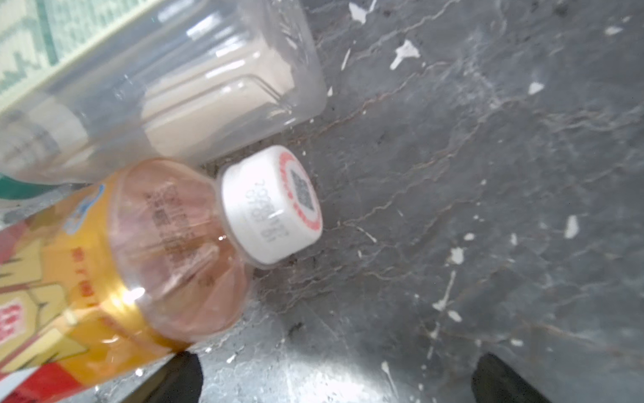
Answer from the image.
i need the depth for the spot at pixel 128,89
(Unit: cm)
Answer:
7.5 centimeters
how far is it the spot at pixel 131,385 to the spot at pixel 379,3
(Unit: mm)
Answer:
196 millimeters
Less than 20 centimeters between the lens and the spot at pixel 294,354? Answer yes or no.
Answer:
yes
